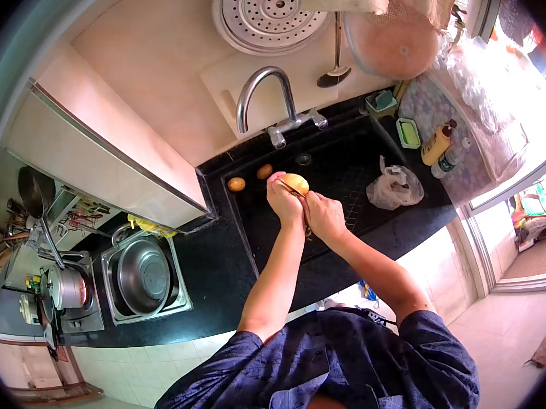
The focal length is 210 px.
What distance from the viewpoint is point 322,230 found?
0.43m

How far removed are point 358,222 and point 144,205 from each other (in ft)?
3.01

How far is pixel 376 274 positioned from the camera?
36.6 centimetres

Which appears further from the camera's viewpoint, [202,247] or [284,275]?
[202,247]

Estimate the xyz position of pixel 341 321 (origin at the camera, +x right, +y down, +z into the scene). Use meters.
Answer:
(0.149, 0.252, 0.385)

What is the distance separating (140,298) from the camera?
706mm

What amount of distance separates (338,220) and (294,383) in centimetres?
32.5

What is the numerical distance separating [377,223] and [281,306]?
0.45m

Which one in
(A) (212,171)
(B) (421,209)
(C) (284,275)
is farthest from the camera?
(A) (212,171)

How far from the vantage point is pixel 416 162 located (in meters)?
0.66

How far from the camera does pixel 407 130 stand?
0.66 m

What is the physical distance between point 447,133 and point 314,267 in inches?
25.48

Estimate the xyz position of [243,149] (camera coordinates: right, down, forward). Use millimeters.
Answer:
(-108, -202, 750)

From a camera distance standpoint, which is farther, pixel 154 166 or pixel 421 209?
pixel 421 209

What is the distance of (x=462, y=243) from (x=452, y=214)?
0.92 meters

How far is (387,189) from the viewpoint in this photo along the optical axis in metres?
0.63

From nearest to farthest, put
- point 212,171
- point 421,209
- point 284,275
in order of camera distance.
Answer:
1. point 284,275
2. point 421,209
3. point 212,171

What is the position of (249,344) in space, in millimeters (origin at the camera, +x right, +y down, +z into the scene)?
(-37, 220, 274)

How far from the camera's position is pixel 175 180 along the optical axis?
1.693 feet

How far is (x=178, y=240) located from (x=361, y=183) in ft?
2.44

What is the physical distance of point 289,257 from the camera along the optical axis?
1.358ft

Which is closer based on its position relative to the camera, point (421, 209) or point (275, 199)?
point (275, 199)

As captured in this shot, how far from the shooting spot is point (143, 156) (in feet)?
1.29
